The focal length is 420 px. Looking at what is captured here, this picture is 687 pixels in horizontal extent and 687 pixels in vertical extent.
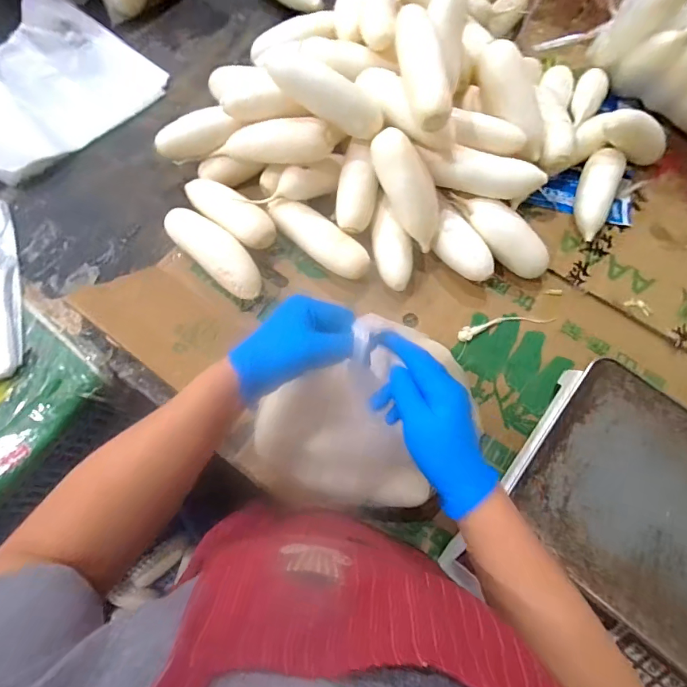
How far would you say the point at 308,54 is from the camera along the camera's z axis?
0.588 m

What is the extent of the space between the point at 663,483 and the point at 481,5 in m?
0.788

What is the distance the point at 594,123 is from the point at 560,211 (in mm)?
136

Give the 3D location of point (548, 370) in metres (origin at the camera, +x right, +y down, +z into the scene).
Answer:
(0.300, 0.039, 0.612)

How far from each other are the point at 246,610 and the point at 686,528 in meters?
0.485

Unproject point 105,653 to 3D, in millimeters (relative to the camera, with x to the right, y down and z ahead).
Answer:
(-117, 152, 206)

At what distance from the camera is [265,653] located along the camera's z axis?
0.692ft

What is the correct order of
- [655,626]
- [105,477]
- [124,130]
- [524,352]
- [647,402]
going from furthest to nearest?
[124,130], [524,352], [647,402], [655,626], [105,477]

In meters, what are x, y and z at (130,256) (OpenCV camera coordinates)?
(-0.340, -0.139, 0.666)

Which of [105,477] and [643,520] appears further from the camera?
[643,520]

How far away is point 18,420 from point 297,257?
45.6 centimetres

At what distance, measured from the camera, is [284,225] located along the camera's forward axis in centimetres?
62.8

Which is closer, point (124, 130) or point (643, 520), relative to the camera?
point (643, 520)

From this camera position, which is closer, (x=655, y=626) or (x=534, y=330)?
(x=655, y=626)

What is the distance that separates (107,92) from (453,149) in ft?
2.205

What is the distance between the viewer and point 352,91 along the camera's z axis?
53.2 cm

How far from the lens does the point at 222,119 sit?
2.009 ft

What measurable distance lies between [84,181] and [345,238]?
47.3 cm

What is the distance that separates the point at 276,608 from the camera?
233mm

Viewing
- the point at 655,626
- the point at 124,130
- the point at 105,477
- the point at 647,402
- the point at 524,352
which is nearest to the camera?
the point at 105,477

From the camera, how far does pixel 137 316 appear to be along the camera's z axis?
1.755ft

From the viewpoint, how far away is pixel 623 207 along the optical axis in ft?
2.249

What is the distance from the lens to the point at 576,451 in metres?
0.475
